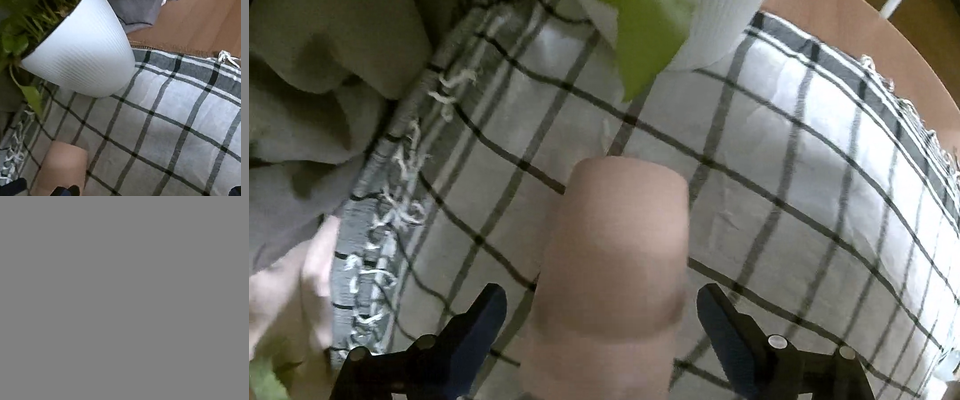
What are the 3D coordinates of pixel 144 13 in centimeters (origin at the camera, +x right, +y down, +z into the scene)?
(3.8, -15.3, 31.9)

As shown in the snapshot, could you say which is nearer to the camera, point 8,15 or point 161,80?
point 8,15

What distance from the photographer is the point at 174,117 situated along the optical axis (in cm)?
23.7

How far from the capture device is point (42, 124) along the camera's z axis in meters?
0.366

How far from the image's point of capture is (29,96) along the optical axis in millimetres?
208

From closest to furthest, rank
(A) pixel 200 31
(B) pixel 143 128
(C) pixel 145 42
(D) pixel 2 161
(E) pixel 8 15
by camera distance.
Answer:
(E) pixel 8 15 → (B) pixel 143 128 → (A) pixel 200 31 → (C) pixel 145 42 → (D) pixel 2 161

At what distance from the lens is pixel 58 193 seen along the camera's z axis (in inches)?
3.65

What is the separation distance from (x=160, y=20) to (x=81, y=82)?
0.193 meters

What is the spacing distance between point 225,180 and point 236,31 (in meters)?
0.224

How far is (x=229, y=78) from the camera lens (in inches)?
8.57

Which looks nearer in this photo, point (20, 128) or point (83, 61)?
point (83, 61)

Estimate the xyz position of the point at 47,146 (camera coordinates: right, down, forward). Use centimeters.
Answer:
(-14.2, 8.6, 33.8)

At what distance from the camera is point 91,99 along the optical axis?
32.4 centimetres

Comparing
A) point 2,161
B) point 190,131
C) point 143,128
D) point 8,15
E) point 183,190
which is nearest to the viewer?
point 8,15

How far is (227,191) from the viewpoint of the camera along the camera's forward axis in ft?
0.551

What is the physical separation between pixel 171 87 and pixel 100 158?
143 mm

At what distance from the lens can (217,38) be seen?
0.859 feet

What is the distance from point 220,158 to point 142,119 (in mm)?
116

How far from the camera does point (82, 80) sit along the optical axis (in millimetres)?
250

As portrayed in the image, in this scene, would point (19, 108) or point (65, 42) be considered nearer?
point (65, 42)

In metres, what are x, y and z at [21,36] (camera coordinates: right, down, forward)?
(-0.107, -0.070, 0.180)

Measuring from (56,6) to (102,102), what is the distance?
16.6 cm

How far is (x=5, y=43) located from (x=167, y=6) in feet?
0.980
